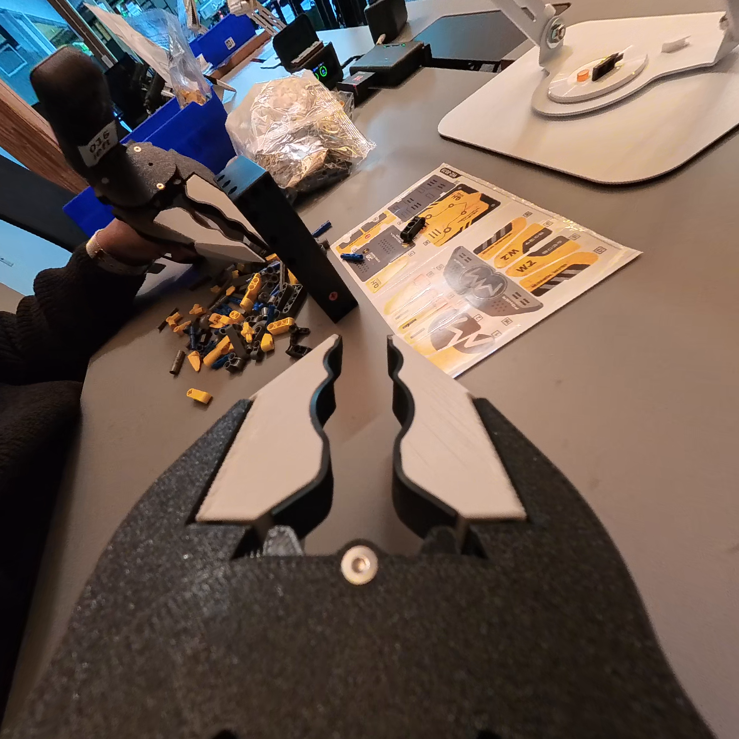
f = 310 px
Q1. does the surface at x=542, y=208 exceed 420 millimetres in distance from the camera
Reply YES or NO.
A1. NO.

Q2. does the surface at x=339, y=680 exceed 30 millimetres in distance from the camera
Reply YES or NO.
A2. YES.

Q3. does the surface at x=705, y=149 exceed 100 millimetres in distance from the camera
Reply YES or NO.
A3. YES.

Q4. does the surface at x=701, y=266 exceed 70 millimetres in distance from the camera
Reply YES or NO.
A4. YES.

